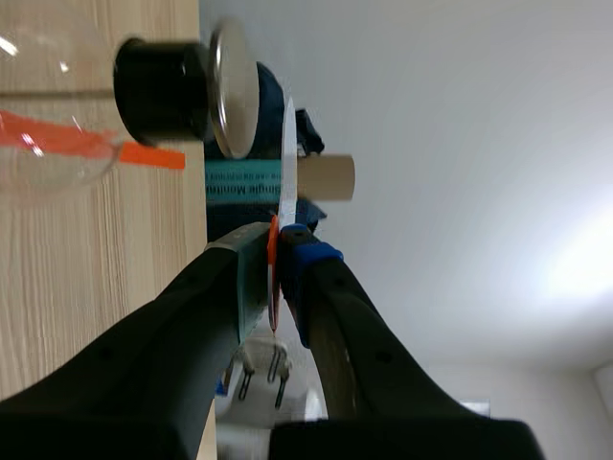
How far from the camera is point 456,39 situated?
890 millimetres

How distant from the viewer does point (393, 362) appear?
65mm

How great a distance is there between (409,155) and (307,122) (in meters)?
0.557

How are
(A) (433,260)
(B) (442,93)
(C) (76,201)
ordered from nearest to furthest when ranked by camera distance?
(C) (76,201)
(B) (442,93)
(A) (433,260)

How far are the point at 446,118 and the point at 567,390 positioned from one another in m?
2.044

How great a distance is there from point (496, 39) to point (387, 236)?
728mm

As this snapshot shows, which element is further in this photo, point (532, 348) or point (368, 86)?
point (532, 348)

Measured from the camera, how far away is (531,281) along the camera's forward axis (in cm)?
154.2

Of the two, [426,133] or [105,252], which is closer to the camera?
[105,252]

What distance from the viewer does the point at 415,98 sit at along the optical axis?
993 millimetres

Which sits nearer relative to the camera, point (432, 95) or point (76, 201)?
point (76, 201)

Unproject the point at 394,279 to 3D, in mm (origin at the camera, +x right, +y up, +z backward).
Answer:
(355, -224, -1631)

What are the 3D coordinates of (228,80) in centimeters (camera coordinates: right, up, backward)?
(-2.8, 5.0, -12.6)

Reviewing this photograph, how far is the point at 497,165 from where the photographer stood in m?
1.121

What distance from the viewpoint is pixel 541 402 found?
216.3 centimetres

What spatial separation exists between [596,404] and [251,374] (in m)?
2.051

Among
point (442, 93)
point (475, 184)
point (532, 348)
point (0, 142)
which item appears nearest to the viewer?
point (0, 142)

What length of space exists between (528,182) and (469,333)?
1091 millimetres

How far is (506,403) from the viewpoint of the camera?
2192 millimetres

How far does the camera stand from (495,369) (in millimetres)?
2297

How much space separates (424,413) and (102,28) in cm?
35.3

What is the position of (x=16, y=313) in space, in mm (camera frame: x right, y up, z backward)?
(-173, -50, -216)

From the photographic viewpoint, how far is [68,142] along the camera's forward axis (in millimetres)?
258
